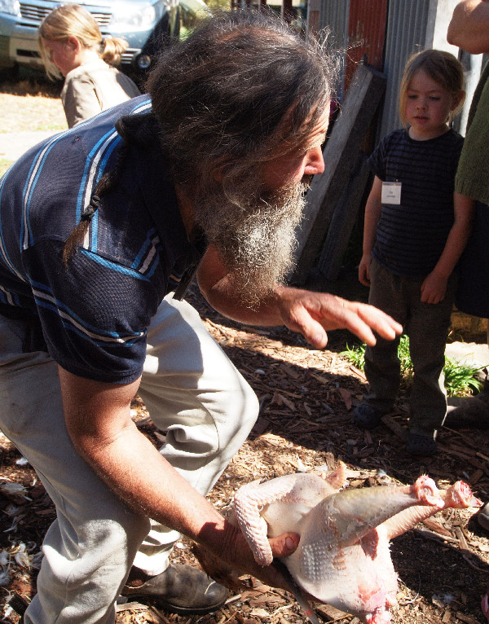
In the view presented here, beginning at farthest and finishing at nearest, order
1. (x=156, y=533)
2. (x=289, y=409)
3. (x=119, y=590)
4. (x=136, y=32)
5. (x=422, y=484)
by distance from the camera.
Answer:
(x=136, y=32), (x=289, y=409), (x=156, y=533), (x=119, y=590), (x=422, y=484)

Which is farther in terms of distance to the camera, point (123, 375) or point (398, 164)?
point (398, 164)

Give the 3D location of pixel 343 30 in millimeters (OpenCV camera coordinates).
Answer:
(899, -2556, 5645)

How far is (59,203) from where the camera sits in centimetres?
155

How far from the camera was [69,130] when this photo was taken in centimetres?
183

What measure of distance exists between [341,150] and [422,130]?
167 cm

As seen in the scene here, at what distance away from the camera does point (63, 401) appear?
1667mm

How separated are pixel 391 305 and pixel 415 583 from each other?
1.34 m

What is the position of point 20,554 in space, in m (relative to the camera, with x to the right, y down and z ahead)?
(-0.90, 0.98, 2.51)

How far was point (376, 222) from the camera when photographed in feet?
11.2

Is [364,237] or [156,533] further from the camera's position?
[364,237]

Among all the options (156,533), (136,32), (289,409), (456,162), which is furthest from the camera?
(136,32)

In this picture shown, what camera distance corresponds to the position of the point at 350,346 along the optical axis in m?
4.29

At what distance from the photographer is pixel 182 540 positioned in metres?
2.62

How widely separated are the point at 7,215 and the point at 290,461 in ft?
6.54

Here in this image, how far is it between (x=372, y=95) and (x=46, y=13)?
28.1 feet

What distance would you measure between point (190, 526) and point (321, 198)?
139 inches

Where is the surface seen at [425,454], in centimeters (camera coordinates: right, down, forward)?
(93, 73, 318)

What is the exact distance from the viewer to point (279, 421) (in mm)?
3520

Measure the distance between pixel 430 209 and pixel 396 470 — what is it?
1.31m

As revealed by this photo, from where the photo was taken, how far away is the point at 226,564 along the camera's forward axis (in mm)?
1866

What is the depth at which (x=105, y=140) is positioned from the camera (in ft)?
5.48

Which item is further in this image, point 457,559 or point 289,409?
point 289,409
